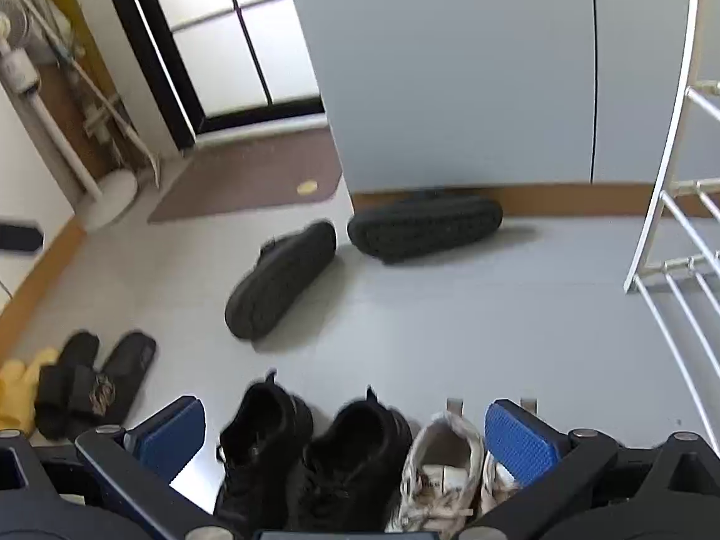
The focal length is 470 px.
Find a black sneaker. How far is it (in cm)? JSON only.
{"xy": [348, 506], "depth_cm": 50.5}
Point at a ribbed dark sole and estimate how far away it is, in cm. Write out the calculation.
Location: (408, 229)
Opposite edges: (353, 243), (500, 207)
Size in the image = sqrt((500 - 353)**2 + (243 - 207)**2) = 151 px
Real size ~ 29.1 cm
Distance from the camera = focal length * real size / size in the image = 470 * 29.1 / 151 = 90.6 cm
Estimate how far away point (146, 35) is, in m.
1.222
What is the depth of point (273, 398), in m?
0.632
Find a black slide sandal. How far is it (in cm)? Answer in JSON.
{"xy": [77, 354], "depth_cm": 89.7}
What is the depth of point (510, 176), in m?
0.838
